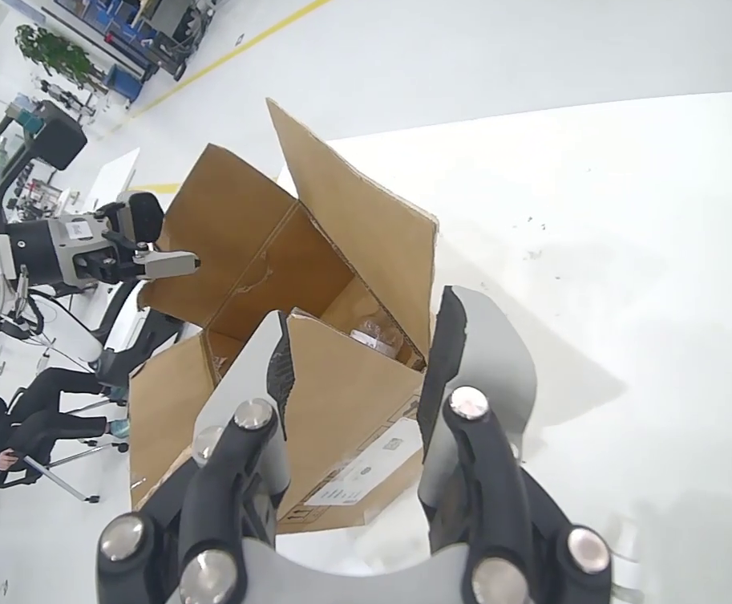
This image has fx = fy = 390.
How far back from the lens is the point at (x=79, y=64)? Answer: About 516 centimetres.
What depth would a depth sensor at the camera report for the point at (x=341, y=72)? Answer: About 221 centimetres.
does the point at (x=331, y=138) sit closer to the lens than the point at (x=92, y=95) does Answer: Yes.
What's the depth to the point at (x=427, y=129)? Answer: About 62 centimetres.
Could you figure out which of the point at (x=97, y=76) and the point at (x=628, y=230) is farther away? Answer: The point at (x=97, y=76).
